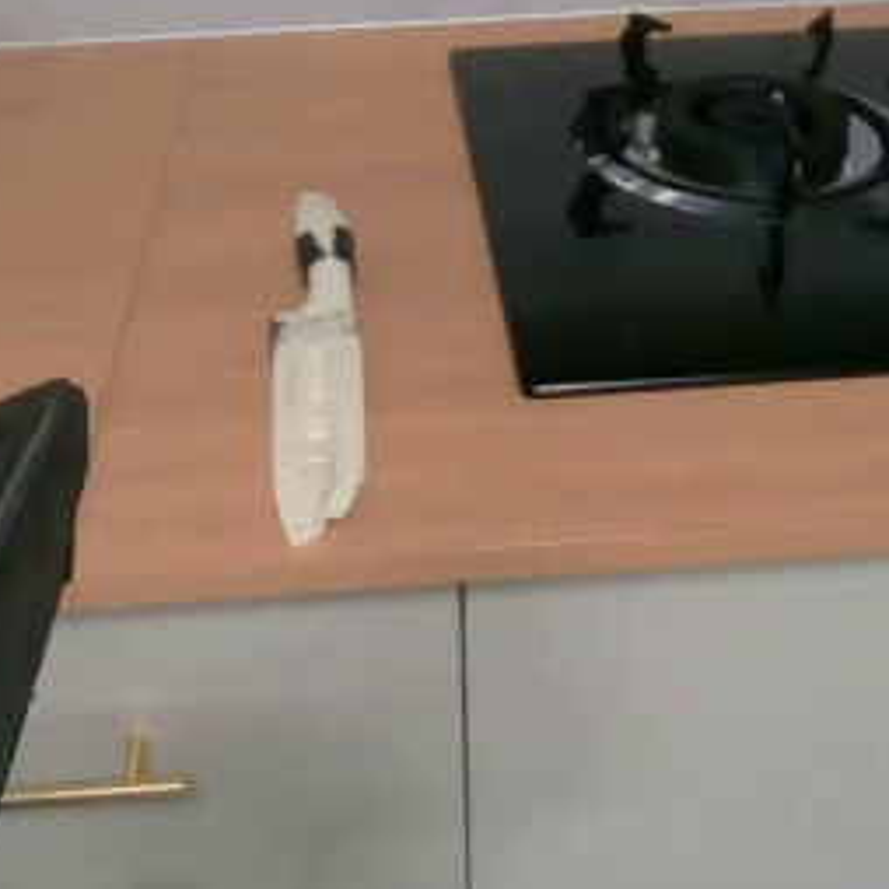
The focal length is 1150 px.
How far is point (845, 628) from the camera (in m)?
0.581
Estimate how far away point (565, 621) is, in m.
0.548
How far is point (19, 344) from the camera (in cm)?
58.2
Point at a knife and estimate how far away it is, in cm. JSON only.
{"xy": [320, 453], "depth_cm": 49.8}
